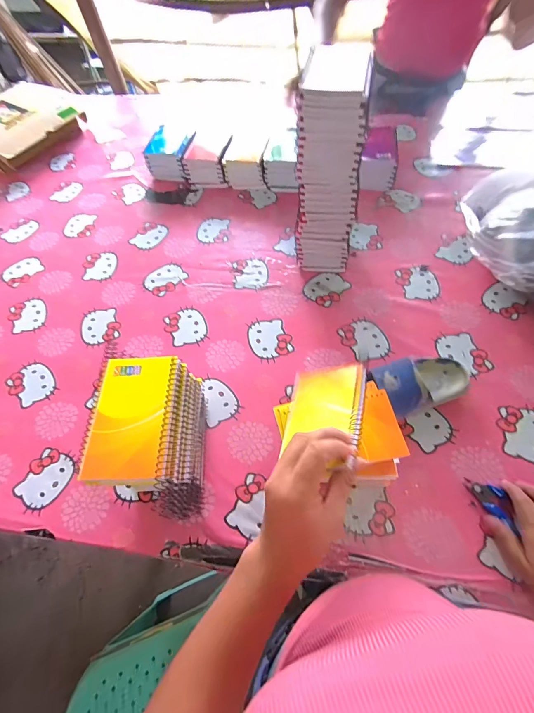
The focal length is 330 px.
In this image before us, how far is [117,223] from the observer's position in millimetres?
757

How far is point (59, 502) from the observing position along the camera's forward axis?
469 millimetres

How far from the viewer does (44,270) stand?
69.6 centimetres

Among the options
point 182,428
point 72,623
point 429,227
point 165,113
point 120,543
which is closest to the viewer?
point 182,428

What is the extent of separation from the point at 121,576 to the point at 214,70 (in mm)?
2281

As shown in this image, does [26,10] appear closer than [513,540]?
No

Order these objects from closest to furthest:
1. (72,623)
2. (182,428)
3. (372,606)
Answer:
(372,606) → (182,428) → (72,623)

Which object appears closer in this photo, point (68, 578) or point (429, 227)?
point (429, 227)

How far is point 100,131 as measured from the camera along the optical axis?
38.28 inches

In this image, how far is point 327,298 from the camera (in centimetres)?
61.1

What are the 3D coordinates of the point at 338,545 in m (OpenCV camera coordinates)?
(0.090, 0.239, 0.411)

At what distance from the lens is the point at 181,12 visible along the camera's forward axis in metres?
1.422

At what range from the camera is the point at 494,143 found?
3.036ft

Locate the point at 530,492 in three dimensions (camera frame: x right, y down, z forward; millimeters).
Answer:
(325, 168, 402)

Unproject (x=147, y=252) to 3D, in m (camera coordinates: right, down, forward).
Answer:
(-0.259, -0.226, 0.705)

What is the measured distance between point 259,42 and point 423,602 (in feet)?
6.402

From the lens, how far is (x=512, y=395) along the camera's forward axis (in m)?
0.493

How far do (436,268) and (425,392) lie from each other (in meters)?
0.302

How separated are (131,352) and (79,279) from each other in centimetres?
23.5

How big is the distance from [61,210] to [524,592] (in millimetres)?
1091

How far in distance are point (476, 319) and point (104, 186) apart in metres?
0.903

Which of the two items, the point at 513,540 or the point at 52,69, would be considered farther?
the point at 52,69

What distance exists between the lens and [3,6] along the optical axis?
4.368ft
